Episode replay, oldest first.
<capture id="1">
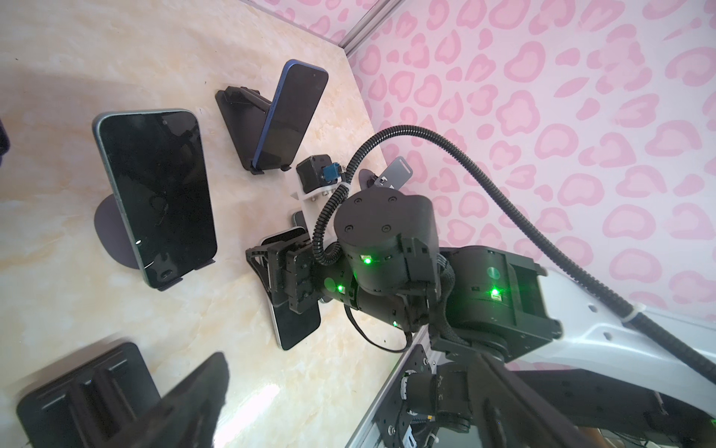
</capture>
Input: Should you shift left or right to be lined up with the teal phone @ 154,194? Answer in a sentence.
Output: The teal phone @ 154,194 is positioned to the gripper's left.
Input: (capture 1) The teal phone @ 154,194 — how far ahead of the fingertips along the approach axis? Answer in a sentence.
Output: The along-axis distance from the fingertips to the teal phone @ 154,194 works out to 13.6 cm.
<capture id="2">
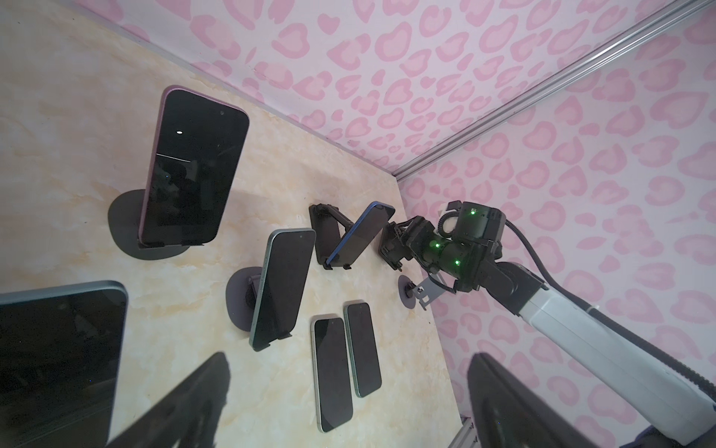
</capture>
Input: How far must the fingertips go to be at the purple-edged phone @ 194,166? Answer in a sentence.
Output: The separation between the fingertips and the purple-edged phone @ 194,166 measures 22.2 cm.
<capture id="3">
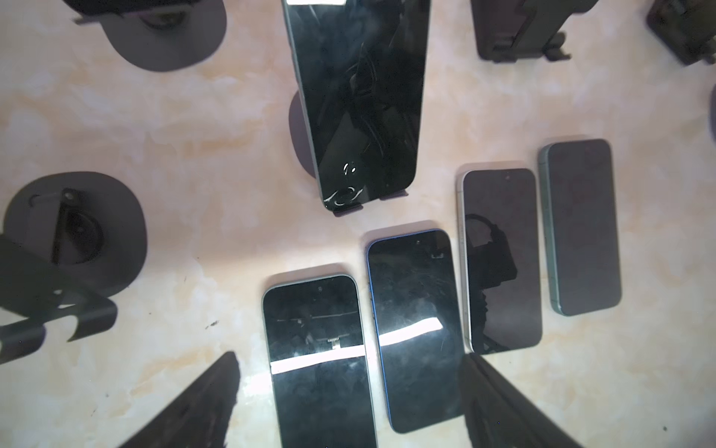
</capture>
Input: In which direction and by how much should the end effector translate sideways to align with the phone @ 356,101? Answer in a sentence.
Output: The lateral shift required before the jaws line up with the phone @ 356,101 is 0.6 cm right.
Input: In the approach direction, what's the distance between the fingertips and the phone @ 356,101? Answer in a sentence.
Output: In the pointing direction, the distance still to close between the jaws and the phone @ 356,101 is 8.7 cm.
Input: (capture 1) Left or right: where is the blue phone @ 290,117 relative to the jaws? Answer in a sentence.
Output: To line up with the blue phone @ 290,117, the gripper must shift left.
